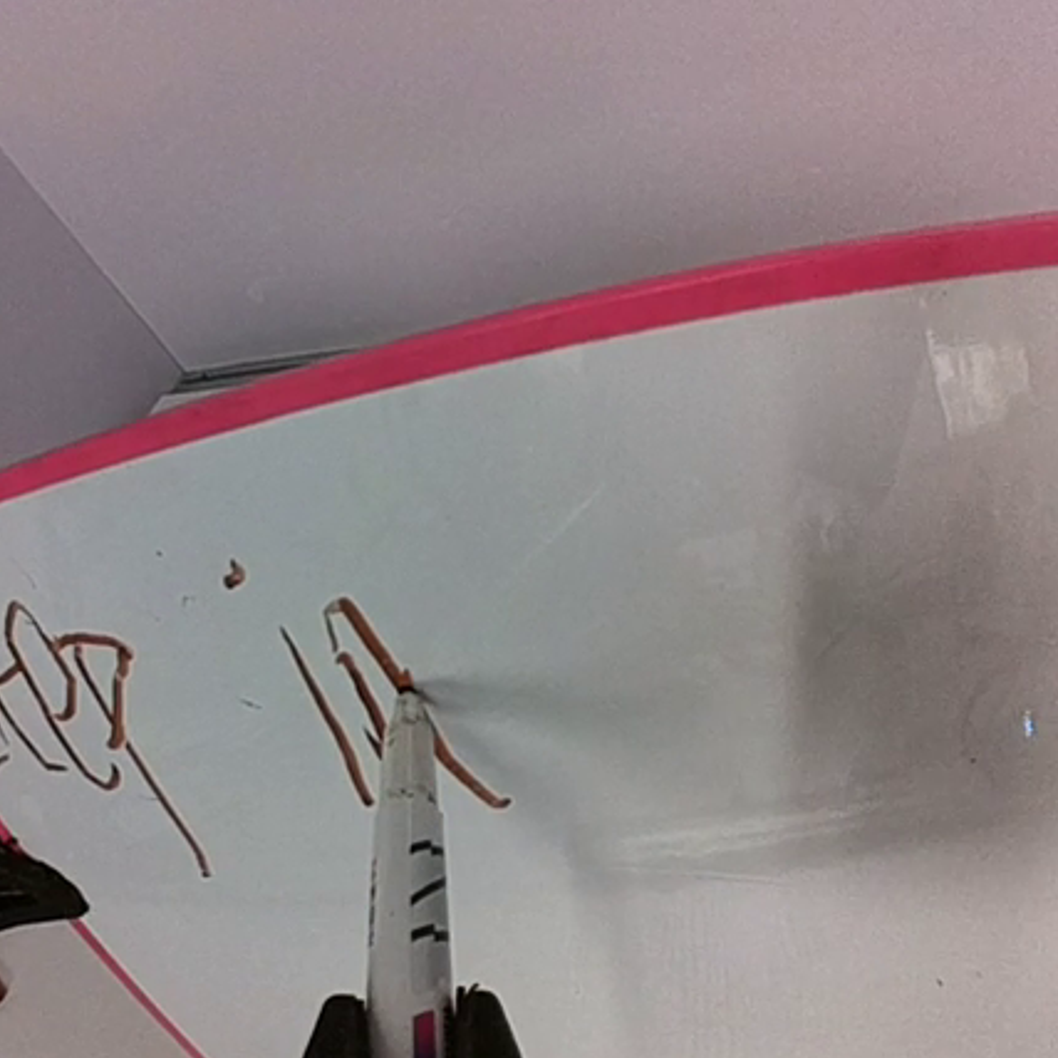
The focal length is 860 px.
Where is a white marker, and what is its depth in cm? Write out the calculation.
Pixel: (407, 915)
Endpoints: (367, 939), (449, 939)
Span in pixels = 449 - 367 = 82 px
Actual span ≈ 1.0 cm
Depth = focal length · actual span / span in pixels = 860 · 1.0 / 82 = 10.5 cm
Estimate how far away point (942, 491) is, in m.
0.097
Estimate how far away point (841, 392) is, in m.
0.096
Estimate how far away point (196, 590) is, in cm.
15.4
